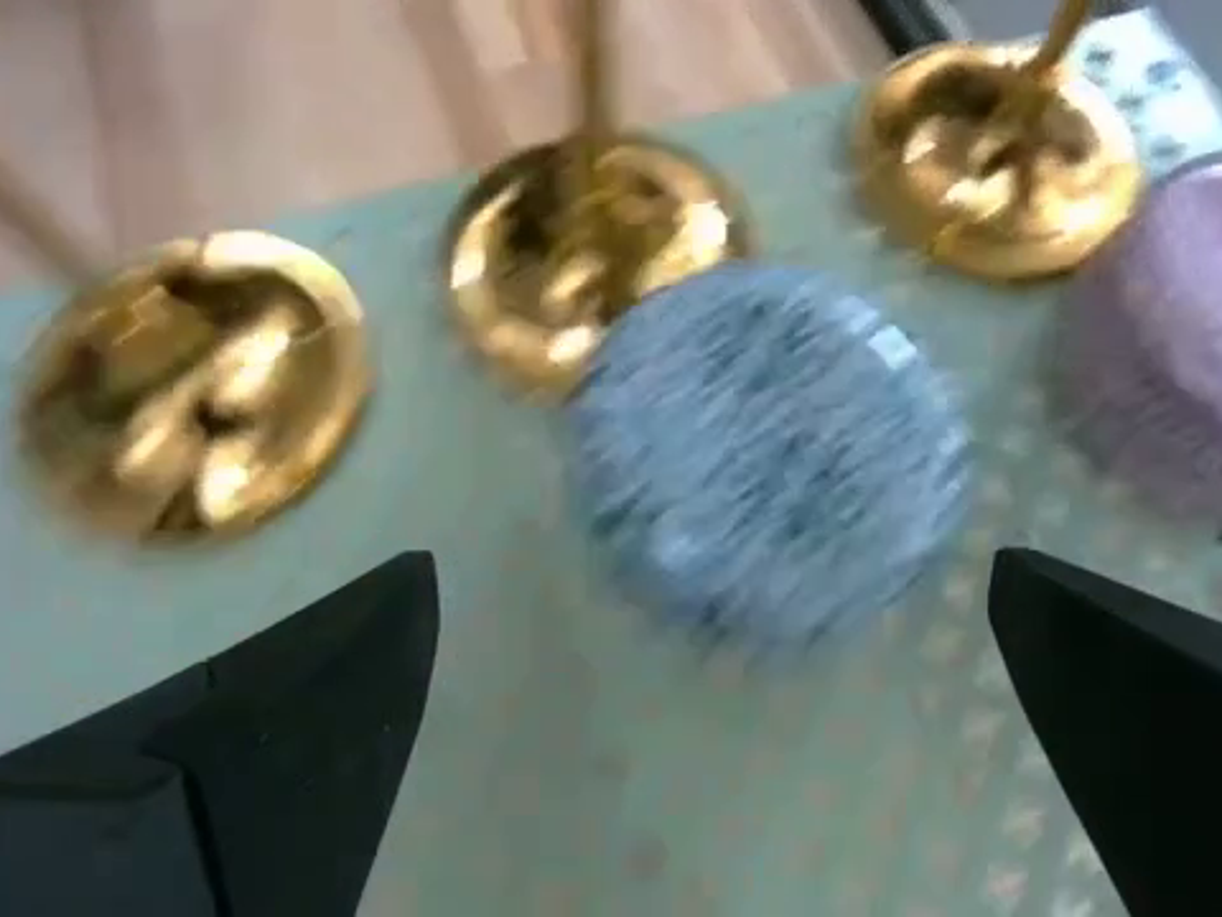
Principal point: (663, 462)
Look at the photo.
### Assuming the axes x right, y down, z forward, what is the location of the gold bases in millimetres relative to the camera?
-87, -14, 158

